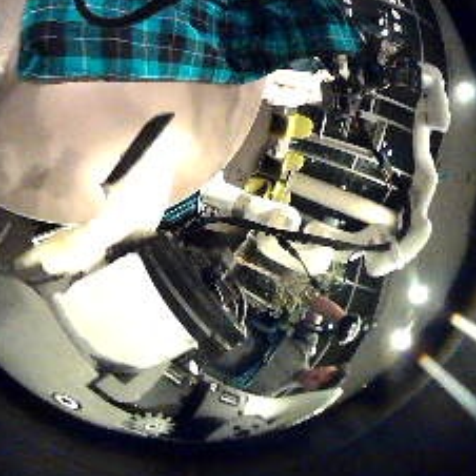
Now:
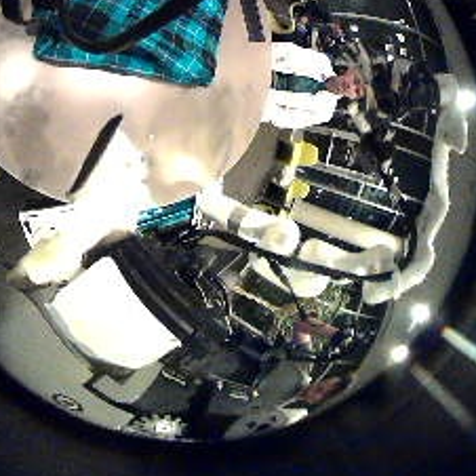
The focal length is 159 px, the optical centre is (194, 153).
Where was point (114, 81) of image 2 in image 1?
[111, 90]
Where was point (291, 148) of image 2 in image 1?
[285, 121]
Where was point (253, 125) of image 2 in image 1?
[254, 109]
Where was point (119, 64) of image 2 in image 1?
[119, 72]
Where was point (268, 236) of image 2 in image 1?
[273, 220]
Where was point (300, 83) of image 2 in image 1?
[299, 62]
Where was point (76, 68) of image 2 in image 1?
[70, 83]
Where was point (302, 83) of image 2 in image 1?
[301, 61]
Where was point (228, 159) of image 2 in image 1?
[231, 148]
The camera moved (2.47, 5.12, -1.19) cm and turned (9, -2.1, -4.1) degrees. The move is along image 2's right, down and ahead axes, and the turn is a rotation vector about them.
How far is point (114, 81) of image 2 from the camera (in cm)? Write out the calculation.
Same point in image 1: (111, 90)
Lens distortion: too large to triangulate
Depth by eye ≈ 21.8 cm
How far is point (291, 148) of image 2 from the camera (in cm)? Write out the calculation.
Same point in image 1: (285, 121)
Lens distortion: too large to triangulate
Depth by eye ≈ 267.2 cm
